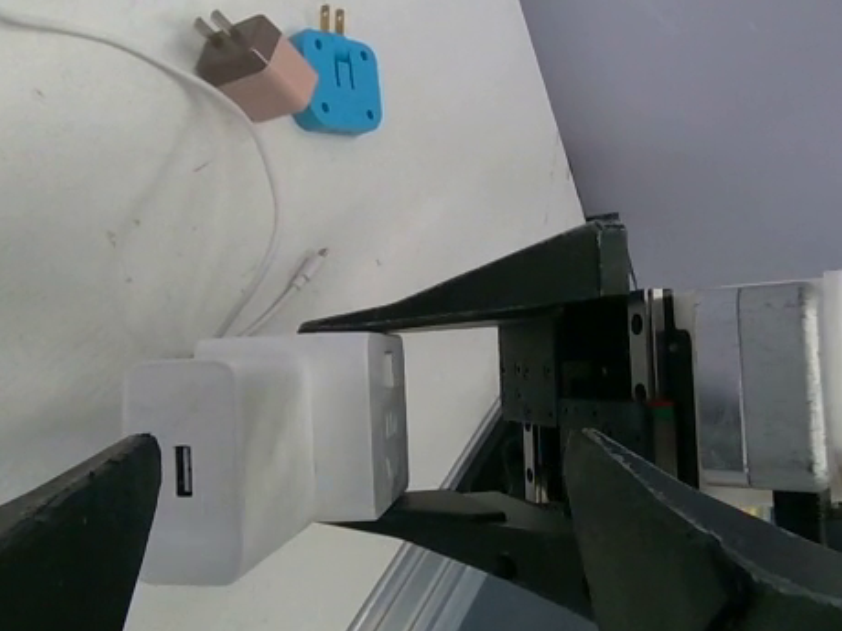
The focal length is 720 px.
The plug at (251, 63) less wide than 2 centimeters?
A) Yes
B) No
B
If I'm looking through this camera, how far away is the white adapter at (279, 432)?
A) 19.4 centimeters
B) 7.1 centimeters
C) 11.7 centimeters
A
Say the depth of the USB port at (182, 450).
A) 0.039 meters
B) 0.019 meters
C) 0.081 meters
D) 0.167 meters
D
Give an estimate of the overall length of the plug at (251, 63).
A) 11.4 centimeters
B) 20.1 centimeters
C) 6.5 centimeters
C
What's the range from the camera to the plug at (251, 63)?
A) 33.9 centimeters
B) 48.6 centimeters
A
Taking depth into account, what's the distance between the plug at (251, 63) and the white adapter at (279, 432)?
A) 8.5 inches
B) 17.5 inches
A
